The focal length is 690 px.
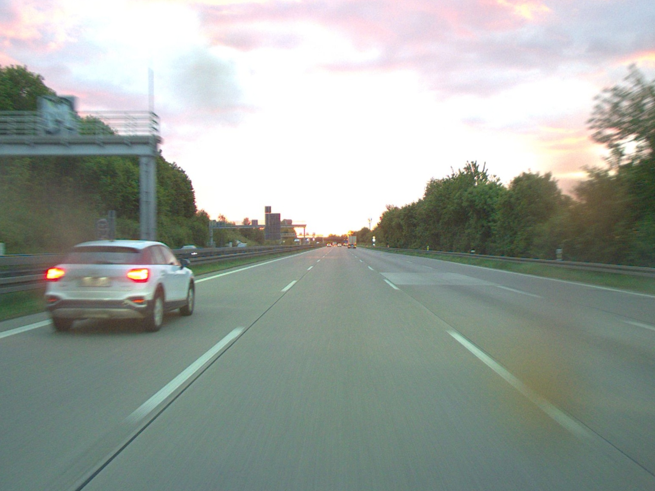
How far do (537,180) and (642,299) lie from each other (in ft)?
117

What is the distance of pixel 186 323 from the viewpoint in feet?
42.4

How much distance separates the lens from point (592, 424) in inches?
226

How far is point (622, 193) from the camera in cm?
3500

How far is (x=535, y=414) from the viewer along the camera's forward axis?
19.9 feet

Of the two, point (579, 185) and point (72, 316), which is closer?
point (72, 316)

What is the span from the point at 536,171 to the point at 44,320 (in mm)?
48898

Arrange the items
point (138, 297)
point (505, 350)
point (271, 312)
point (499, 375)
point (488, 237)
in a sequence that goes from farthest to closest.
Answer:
point (488, 237) > point (271, 312) > point (138, 297) > point (505, 350) > point (499, 375)

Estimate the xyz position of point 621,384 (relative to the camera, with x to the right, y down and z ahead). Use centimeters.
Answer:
(318, 144, 730)

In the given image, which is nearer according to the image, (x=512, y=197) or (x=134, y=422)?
(x=134, y=422)

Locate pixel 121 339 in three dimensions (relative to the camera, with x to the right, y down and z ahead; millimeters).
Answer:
(-3159, 1376, 10702)

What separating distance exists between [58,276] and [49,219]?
74.8m

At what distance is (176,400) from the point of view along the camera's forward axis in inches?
262

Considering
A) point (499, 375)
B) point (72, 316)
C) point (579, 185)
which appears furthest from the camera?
point (579, 185)

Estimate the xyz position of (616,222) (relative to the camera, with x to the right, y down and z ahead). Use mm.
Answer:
(15042, -1150, 35093)

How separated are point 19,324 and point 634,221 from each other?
30321 mm

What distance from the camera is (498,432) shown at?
548 centimetres

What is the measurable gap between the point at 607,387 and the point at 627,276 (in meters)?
20.1

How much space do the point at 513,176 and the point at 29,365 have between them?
178 feet

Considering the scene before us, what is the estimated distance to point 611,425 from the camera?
5701 mm

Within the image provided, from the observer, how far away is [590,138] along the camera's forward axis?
30.6 metres

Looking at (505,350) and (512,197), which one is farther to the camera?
(512,197)

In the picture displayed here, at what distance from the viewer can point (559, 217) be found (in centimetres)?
4488
